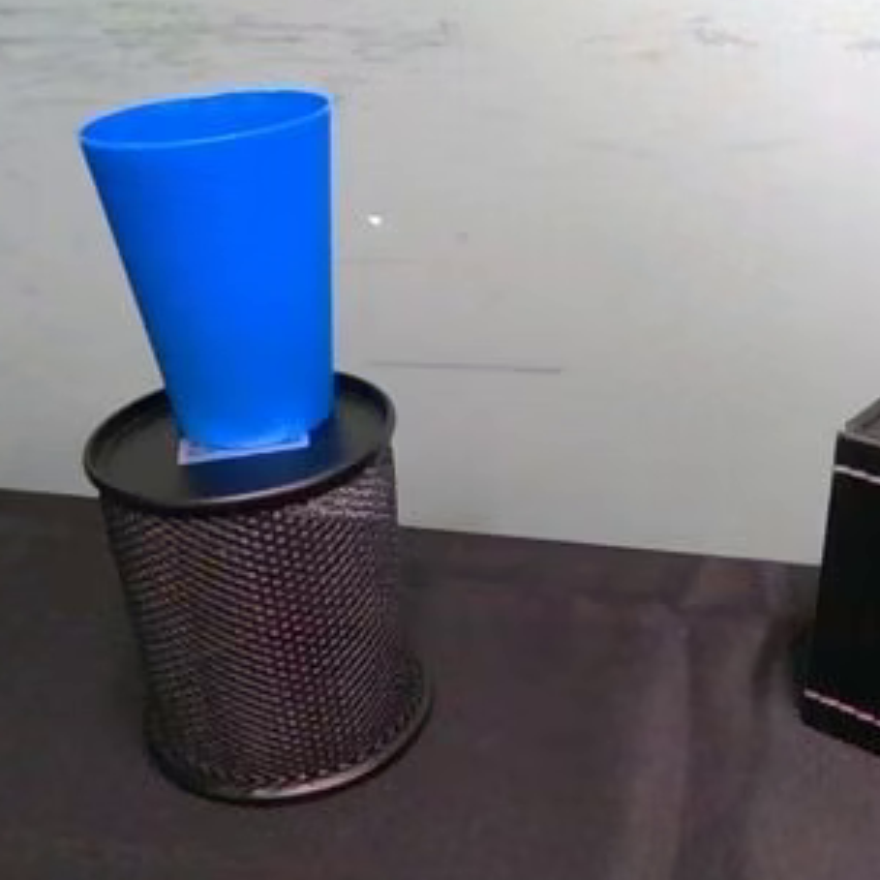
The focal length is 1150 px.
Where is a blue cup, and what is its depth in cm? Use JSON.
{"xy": [210, 181], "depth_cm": 26.1}
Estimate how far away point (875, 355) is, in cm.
61.3
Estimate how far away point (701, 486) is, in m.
0.691
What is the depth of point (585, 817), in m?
0.312
